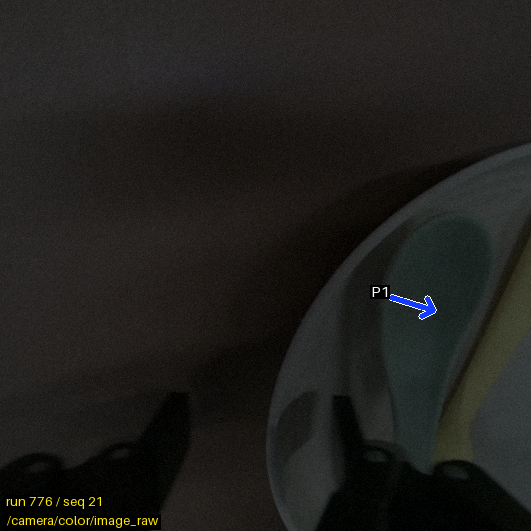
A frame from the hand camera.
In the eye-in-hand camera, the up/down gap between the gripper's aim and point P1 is 5.0 centimeters up.
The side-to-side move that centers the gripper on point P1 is 6.0 centimeters right.
